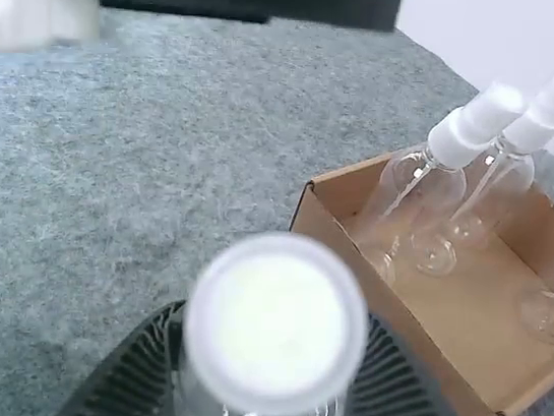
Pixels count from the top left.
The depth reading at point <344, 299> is 9.9 cm.
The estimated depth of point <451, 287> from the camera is 30.0 cm.
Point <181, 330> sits 10.8 cm from the camera.
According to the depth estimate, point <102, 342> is 23.1 cm from the camera.
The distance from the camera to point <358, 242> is 30.2 cm.
